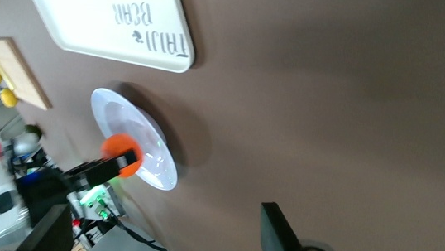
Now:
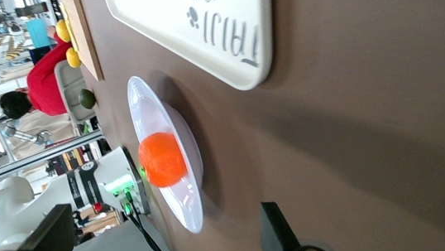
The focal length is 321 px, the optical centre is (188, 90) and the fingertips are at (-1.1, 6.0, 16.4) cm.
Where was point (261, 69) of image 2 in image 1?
[190, 56]
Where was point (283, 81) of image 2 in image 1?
[203, 60]
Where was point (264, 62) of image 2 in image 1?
[190, 52]
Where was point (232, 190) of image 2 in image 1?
[191, 145]
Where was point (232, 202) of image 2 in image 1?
[193, 156]
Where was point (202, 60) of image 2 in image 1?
[149, 61]
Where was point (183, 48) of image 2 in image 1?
[133, 57]
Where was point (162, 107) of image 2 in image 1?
[128, 103]
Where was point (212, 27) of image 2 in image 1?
[152, 40]
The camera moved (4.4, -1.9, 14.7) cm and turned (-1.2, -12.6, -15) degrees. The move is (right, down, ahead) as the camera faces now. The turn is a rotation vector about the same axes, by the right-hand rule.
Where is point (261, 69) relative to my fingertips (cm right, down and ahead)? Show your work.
Same point in image 1: (190, 56)
Lens distortion: small, but the point shifts too little to triangulate reliably
Depth by eye ~ 21.0 cm
Right of the camera = (x - centre x) * depth / focal length = (261 - 188) * 21.0 / 321 = 4.8 cm
Down from the camera = (y - centre y) * depth / focal length = (69 - 90) * 21.0 / 321 = -1.4 cm
Offset = (right, down, depth) - fingertips = (4.8, -1.4, 21.0) - (-1.1, 6.0, 16.4) = (5.9, -7.4, 4.6) cm
If I closed now, would that point be between the fingertips? no
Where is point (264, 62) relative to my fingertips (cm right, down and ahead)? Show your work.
Same point in image 1: (190, 52)
Lens distortion: small
Without the rotation = (190, 52) rotated by (1.2, 12.6, 15) degrees = (272, 55)
Shift in x = 272 - 264 = 8 px, too small to triangulate
Depth by eye ~ 20.7 cm
Right of the camera = (x - centre x) * depth / focal length = (264 - 188) * 20.7 / 321 = 4.9 cm
Down from the camera = (y - centre y) * depth / focal length = (62 - 90) * 20.7 / 321 = -1.8 cm
Offset = (right, down, depth) - fingertips = (4.9, -1.8, 20.7) - (-1.1, 6.0, 16.4) = (6.0, -7.8, 4.3) cm
If I closed now, would that point be between the fingertips? no
